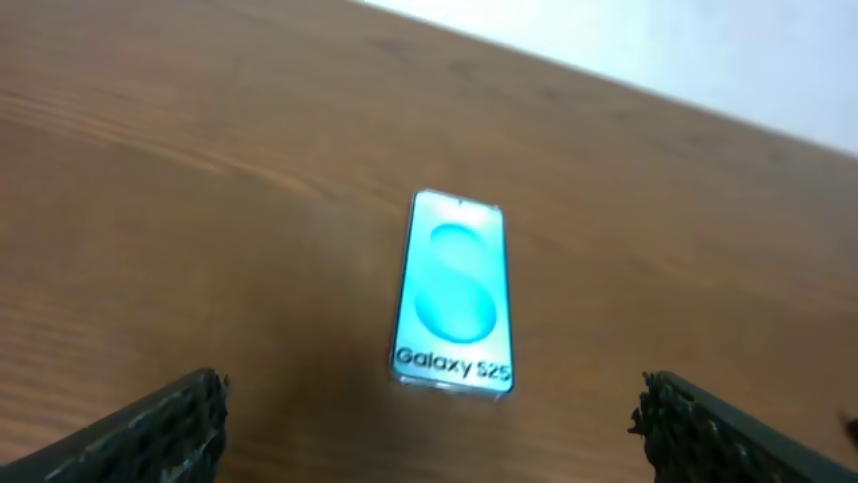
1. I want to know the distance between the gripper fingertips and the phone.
17.3 centimeters
